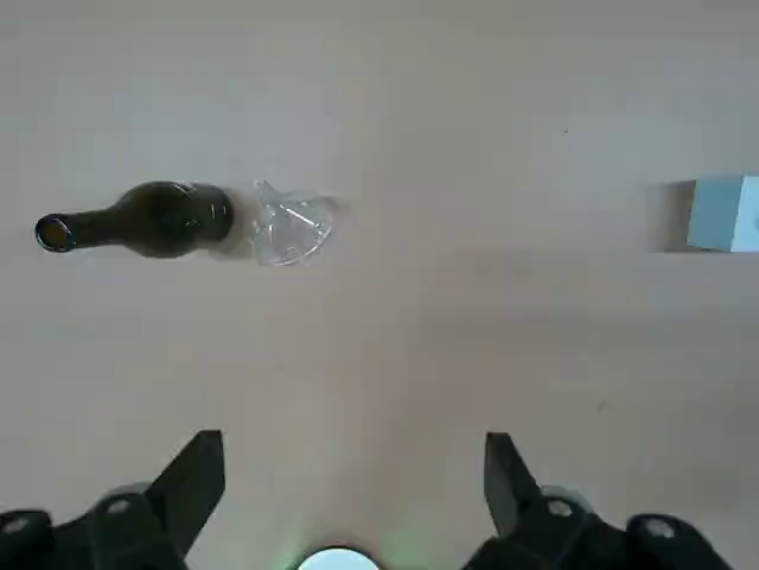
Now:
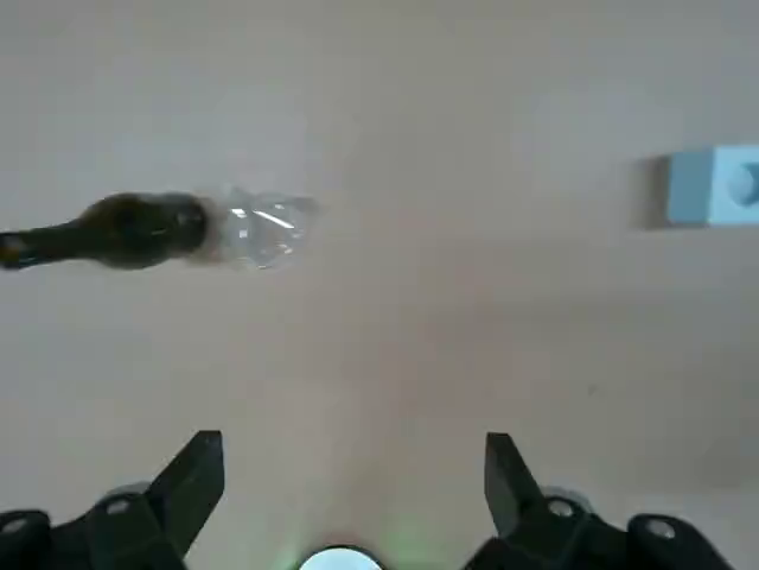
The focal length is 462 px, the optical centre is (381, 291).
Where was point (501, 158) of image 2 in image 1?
[528, 172]
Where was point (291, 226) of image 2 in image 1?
[315, 224]
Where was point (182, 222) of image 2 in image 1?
[214, 214]
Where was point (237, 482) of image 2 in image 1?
[243, 476]
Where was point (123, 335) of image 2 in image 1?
[140, 322]
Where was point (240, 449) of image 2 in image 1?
[248, 443]
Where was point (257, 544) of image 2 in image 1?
[258, 539]
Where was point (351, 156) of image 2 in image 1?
[381, 159]
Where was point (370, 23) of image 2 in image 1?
[410, 29]
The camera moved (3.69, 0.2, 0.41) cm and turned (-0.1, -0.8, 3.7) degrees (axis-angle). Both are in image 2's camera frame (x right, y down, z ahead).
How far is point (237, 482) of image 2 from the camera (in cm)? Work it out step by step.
Match in image 1: (243, 476)
Lens distortion: small
Without the rotation = (243, 476) rotated by (0.1, 0.8, -3.7) degrees = (262, 483)
Parallax in x = 262 - 237 = 25 px
Pixels from centre = 262 - 381 = -119 px
Depth = (focal length × move right - pixels from centre × move ahead) / parallax = (462 × 3.69 - (-119) × 0.41) / 25 = (1704.78 - (-48.79)) / 25 = 1753.57 / 25 = 70.1 cm
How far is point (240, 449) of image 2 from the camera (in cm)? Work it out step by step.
Match in image 1: (248, 443)
Lens distortion: small
Without the rotation = (248, 443) rotated by (0.1, 0.8, -3.7) degrees = (265, 450)
Parallax in x = 265 - 240 = 25 px
Pixels from centre = 265 - 381 = -116 px
Depth = (focal length × move right - pixels from centre × move ahead) / parallax = (462 × 3.69 - (-116) × 0.41) / 25 = (1704.78 - (-47.56)) / 25 = 1752.34 / 25 = 70.1 cm
